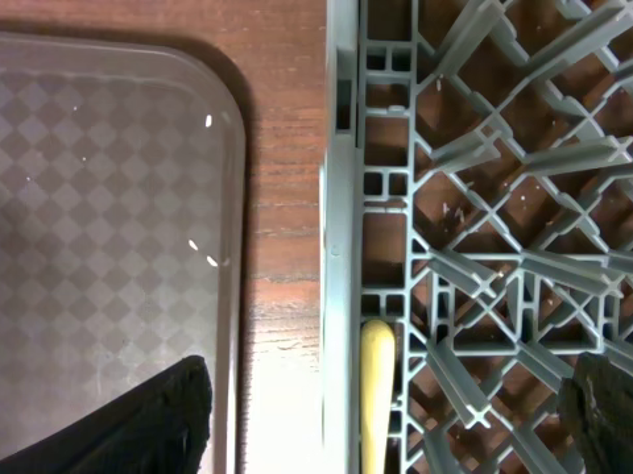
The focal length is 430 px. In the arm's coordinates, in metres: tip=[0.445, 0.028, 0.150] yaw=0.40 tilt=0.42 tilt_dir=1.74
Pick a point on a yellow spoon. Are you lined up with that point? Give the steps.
Yellow spoon: pixel (376, 335)
Going straight down, the gripper lands at: (365, 323)
Offset right in the image ≈ 0.009 m
Offset up in the image ≈ -0.021 m
Image right, in the arm's axes = (cos(yaw), sin(yaw)) = (cos(0.40), sin(0.40)) = (0.921, 0.389)
Image up, in the arm's axes = (-sin(yaw), cos(yaw)) = (-0.389, 0.921)
Move = offset right * image right + offset up * image up = 0.009 * (0.921, 0.389) + (-0.021) * (-0.389, 0.921) = (0.016, -0.016) m
New position = tip + move = (0.445, 0.028) + (0.016, -0.016) = (0.461, 0.012) m
Distance to move = sqrt(0.016^2 + (-0.016)^2) = 0.023 m
Lined up (within 0.02 m)? 0.023 >= 0.02, so no
